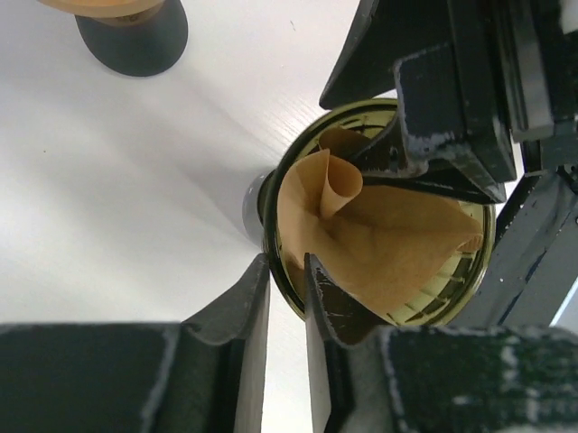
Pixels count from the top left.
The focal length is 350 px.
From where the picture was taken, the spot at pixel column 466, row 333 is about 3.4 centimeters away.
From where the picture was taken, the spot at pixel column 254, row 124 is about 33.9 centimeters away.
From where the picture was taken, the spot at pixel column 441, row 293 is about 15.8 centimeters away.
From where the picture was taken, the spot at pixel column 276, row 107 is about 34.4 centimeters away.
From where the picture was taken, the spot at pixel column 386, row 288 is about 16.1 centimeters away.
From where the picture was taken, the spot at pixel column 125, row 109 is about 31.3 centimeters away.
